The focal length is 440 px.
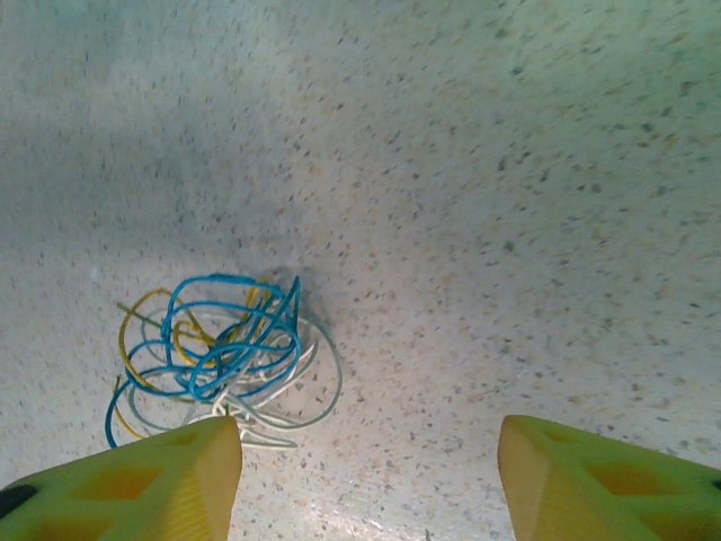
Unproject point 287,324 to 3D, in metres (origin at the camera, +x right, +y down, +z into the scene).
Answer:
(-0.032, 0.021, 0.191)

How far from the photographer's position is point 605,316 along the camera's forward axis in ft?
0.485

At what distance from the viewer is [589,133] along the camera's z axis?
0.154 m

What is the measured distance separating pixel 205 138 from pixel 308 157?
7.2 cm

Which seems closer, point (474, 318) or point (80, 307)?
point (474, 318)

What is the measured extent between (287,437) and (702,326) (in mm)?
166

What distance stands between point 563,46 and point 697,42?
0.132 ft

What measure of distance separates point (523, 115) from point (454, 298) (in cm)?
7.4

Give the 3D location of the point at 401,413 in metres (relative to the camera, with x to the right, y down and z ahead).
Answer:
(0.016, 0.056, 0.178)

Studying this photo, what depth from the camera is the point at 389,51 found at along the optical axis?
19.3 cm

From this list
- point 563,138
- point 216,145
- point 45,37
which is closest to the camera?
point 563,138

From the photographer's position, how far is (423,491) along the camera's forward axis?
172 millimetres

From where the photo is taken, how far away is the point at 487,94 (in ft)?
0.563

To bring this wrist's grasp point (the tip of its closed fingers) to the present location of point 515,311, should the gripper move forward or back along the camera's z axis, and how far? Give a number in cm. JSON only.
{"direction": "forward", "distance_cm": 6.8}

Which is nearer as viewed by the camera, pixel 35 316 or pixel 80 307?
pixel 80 307

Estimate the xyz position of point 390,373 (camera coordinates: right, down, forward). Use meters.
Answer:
(0.012, 0.041, 0.182)

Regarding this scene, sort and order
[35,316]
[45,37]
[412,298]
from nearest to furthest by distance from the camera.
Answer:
[412,298]
[35,316]
[45,37]

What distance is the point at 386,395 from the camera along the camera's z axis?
182 mm

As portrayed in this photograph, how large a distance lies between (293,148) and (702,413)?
0.623ft

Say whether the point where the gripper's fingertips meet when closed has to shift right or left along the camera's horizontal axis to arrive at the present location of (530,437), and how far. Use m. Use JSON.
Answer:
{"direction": "right", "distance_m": 0.028}

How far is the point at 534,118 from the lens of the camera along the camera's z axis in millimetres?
163

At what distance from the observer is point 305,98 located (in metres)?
0.212

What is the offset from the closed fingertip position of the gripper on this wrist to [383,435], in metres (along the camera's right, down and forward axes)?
(0.007, 0.031, 0.088)

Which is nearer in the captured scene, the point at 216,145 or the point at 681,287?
the point at 681,287

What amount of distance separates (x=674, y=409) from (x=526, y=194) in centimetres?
8.5

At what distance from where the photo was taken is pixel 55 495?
0.203 feet

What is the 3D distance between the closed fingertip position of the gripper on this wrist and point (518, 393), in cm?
8.6
